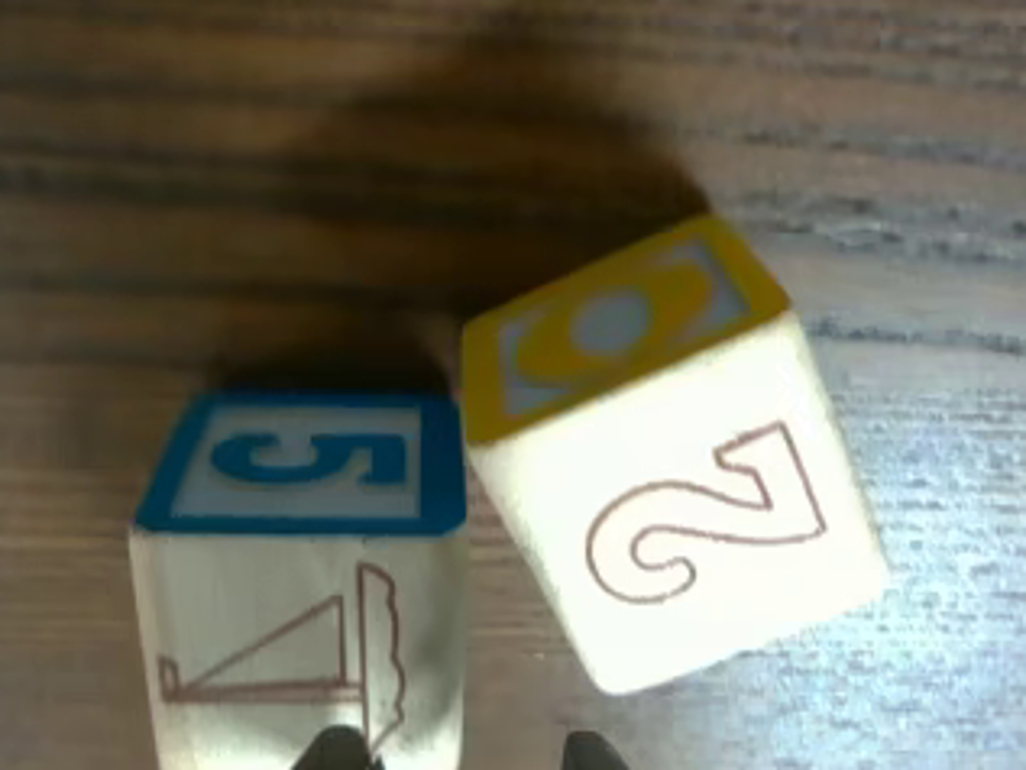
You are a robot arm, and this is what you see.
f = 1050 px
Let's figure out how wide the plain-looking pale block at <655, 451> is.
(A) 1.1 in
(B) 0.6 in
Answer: A
